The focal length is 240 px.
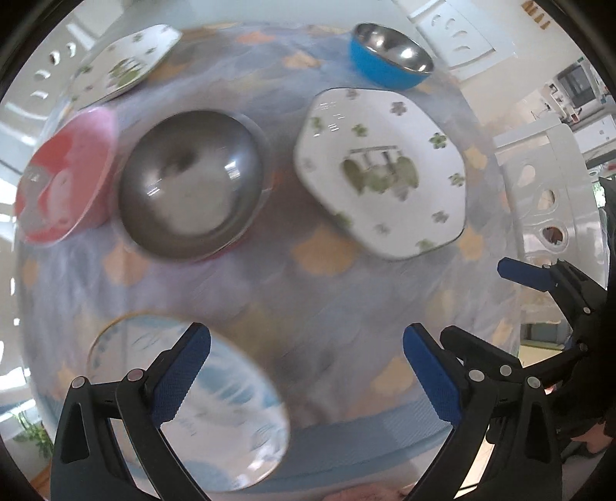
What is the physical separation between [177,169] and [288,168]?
98mm

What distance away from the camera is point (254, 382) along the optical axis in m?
0.143

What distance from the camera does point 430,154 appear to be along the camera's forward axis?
237mm

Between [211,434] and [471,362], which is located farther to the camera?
[211,434]

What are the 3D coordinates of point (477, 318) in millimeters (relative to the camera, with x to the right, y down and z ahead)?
(210, 75, 226)

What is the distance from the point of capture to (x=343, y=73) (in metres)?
0.234

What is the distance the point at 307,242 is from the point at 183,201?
0.109 m

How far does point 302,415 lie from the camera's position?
18.1 cm

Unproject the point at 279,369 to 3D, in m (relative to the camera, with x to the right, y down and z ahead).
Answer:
(-0.022, 0.095, 0.183)

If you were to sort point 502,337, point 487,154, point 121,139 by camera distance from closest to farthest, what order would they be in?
point 121,139 → point 502,337 → point 487,154

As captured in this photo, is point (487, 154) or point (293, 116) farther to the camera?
point (487, 154)

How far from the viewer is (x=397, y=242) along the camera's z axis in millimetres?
212

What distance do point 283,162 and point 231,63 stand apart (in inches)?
6.68

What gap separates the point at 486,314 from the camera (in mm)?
230

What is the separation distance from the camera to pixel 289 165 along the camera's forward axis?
20.5 cm

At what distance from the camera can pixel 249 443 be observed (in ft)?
0.494

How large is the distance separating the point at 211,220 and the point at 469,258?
0.274 metres
